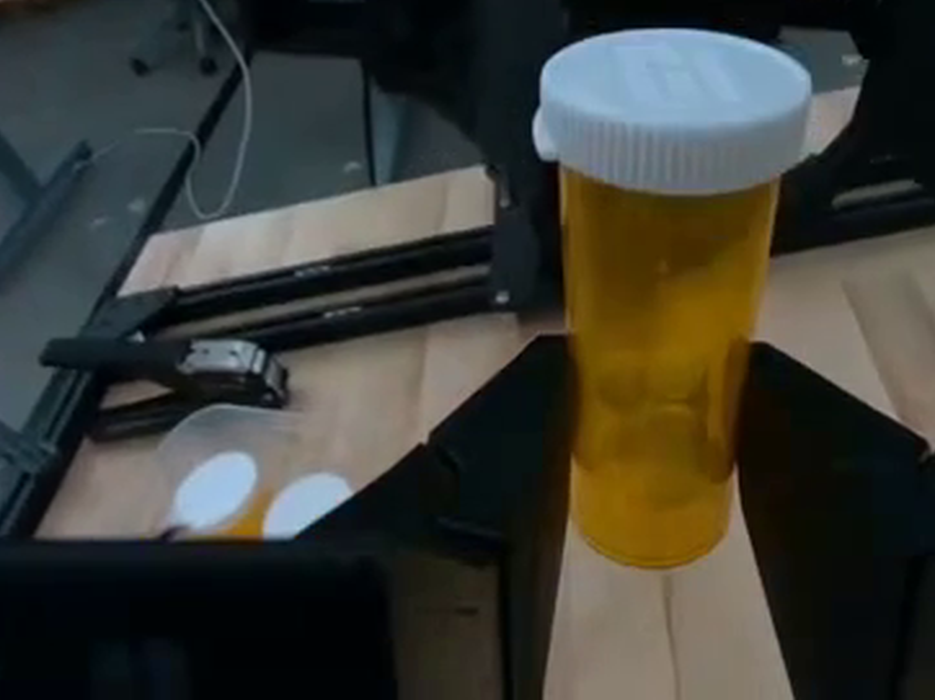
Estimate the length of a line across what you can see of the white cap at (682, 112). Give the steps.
Real size ≈ 2.5 cm
Opposite edges: (540, 96), (805, 126)
Size in pixels = √((805 - 540)² + (126 - 96)²) = 267 px
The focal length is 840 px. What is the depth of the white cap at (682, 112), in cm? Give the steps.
Distance from the camera = focal length · real size / size in pixels = 840 · 2.5 / 267 = 7.9 cm
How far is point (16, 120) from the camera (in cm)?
327.2
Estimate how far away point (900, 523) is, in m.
0.063
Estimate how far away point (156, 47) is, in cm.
356.2
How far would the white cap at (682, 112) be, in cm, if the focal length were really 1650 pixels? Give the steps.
Distance from the camera = focal length · real size / size in pixels = 1650 · 2.5 / 267 = 15.4 cm
